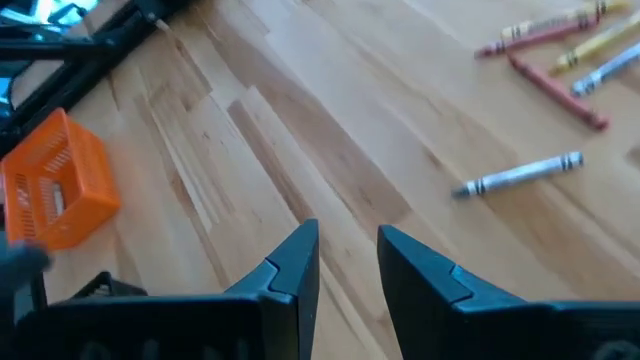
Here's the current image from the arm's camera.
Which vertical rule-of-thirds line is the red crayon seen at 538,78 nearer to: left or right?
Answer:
right
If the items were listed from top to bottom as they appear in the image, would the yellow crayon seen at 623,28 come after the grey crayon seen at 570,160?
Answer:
no
